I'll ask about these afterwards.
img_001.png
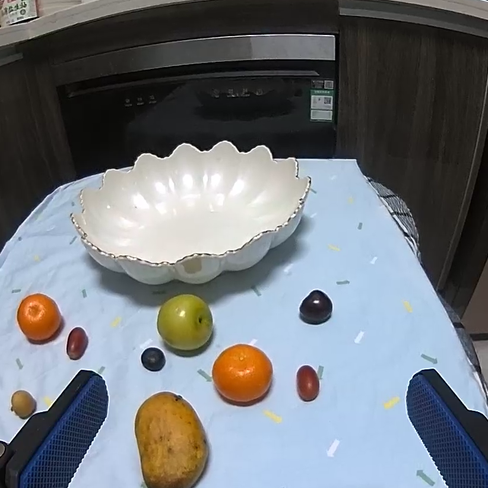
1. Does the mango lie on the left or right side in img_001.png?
left
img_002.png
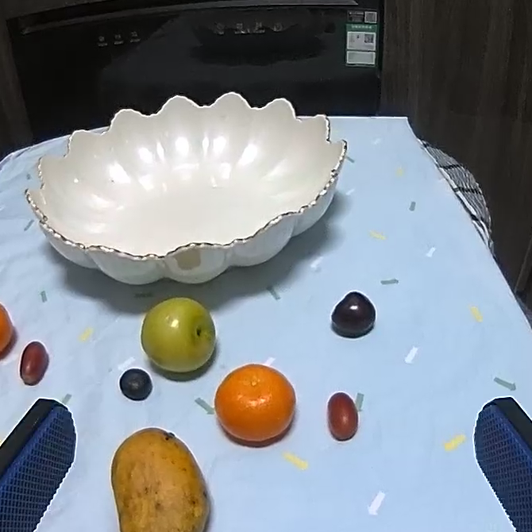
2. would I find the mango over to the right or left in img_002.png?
left
